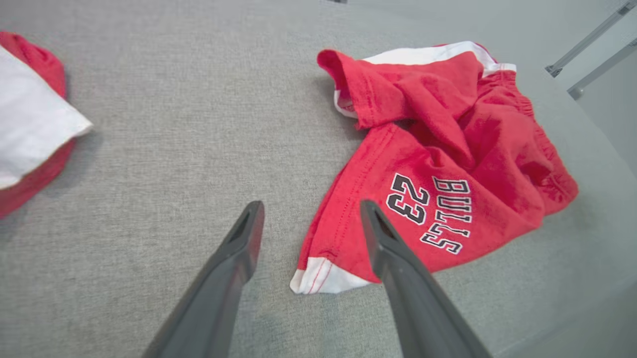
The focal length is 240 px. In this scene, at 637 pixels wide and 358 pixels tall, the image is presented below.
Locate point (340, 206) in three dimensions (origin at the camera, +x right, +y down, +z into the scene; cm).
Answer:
(1.6, 1.1, 17.0)

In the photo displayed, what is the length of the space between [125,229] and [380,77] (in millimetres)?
204

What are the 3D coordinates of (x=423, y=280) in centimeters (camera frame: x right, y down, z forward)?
(2.9, 2.5, 6.7)

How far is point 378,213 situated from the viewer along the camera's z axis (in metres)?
0.09

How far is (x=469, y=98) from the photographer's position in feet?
0.73

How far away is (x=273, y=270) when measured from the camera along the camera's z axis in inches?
6.13

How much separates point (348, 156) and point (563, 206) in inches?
8.69

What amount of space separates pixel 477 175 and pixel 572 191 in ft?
0.44

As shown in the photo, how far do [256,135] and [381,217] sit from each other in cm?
13.3

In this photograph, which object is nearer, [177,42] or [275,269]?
[275,269]

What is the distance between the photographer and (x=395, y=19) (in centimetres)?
38.3

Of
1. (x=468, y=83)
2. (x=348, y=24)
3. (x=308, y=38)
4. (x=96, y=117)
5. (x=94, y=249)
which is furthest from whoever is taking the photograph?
(x=348, y=24)

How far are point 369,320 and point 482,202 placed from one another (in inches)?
4.48

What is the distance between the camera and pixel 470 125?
0.675 feet

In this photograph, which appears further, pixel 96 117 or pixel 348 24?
pixel 348 24

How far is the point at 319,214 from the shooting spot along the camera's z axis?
172 millimetres

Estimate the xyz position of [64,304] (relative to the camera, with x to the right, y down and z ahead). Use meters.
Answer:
(-0.132, 0.059, 0.120)

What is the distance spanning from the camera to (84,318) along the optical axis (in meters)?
0.12

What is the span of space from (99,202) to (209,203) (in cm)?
6.2

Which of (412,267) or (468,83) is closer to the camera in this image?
(412,267)

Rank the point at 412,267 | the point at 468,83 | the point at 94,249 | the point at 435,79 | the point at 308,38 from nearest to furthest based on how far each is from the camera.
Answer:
the point at 412,267
the point at 94,249
the point at 435,79
the point at 468,83
the point at 308,38

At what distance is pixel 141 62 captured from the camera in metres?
0.19

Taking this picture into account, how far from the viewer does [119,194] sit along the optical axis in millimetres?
146
